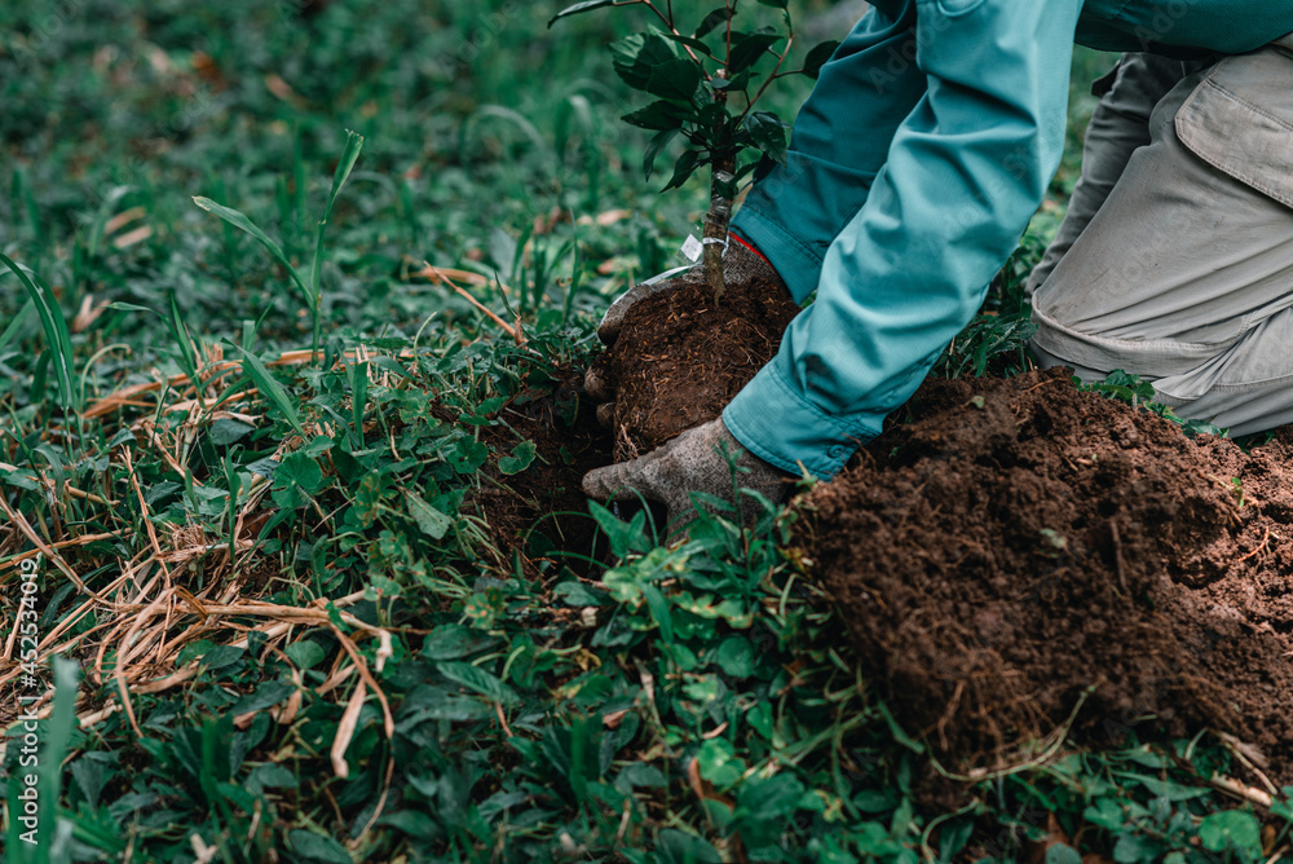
3D dist the green leaf located at x=331, y=199 to the loose soil clump located at x=689, y=358 = 276 millimetres
nearest to cam (the gardening glove located at x=692, y=475|the green leaf located at x=331, y=199) = The gardening glove
